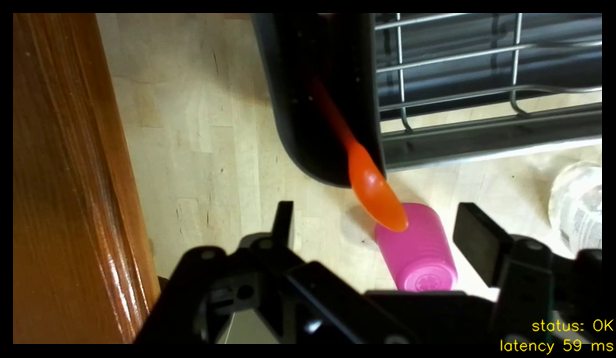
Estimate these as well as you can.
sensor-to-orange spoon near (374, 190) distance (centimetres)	16.7
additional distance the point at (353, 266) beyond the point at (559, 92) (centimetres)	14.7
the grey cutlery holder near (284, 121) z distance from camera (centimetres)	18.3
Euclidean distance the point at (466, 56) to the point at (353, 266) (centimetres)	26.4
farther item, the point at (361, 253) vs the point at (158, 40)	point at (361, 253)
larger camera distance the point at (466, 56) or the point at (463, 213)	point at (466, 56)
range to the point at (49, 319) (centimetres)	25.6
